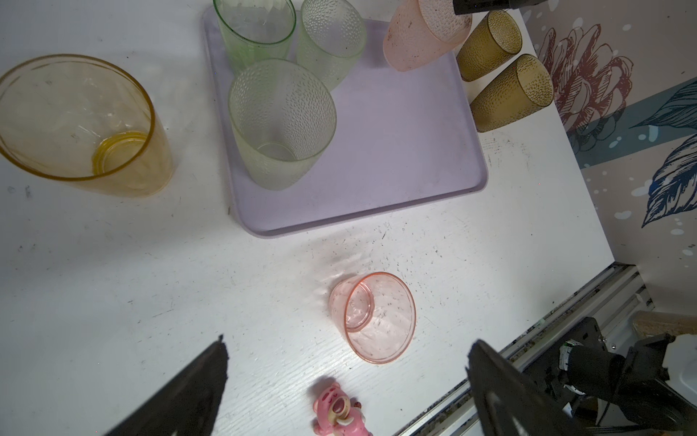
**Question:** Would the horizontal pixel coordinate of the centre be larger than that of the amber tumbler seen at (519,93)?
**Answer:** no

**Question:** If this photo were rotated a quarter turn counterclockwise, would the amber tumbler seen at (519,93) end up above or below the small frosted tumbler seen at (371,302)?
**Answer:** above

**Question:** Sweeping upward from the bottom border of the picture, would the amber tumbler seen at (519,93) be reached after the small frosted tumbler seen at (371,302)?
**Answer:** yes

